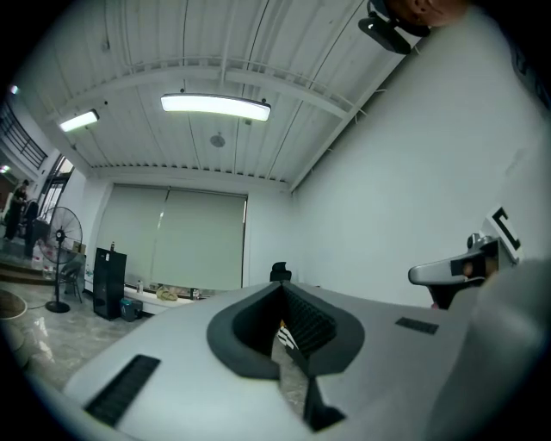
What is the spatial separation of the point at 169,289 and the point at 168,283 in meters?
0.126

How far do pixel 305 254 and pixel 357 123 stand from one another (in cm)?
215.7

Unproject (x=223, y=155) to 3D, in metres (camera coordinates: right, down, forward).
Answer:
(-0.950, -1.112, 2.044)

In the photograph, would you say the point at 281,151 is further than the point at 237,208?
No

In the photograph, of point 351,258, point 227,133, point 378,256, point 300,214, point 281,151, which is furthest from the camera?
point 300,214

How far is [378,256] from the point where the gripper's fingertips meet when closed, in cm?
134.5

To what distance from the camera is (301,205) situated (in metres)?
2.539

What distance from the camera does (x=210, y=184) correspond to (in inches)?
94.08

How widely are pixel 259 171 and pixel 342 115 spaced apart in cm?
174.5

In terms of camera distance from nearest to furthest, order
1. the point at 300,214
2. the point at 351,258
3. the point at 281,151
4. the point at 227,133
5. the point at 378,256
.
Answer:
the point at 378,256 < the point at 351,258 < the point at 227,133 < the point at 281,151 < the point at 300,214

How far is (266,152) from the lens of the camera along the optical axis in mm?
2037

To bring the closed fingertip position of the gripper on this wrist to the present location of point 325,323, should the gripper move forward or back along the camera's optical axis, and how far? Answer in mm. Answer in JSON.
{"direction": "back", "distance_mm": 52}

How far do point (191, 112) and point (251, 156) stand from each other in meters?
1.155

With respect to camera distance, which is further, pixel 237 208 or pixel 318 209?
pixel 237 208

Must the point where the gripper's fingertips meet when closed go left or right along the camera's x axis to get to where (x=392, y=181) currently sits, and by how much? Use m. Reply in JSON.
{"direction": "right", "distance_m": 1.039}

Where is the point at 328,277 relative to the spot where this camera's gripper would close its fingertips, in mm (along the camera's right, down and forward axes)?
(683, 751, 1510)

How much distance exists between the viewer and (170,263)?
188.0 cm

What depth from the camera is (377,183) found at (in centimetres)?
109.3

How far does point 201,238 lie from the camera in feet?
7.212

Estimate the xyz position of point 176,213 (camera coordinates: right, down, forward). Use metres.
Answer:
(-1.976, -0.113, 2.174)

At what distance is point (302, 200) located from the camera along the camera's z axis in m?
2.538

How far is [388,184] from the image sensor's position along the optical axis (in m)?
0.974

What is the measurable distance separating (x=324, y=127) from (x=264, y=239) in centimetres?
208.0

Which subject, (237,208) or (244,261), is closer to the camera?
(244,261)

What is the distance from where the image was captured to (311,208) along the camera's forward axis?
2230mm

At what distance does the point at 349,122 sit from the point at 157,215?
3.624m

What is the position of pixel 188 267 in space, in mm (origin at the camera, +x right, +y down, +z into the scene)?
(-1597, 866, 1969)
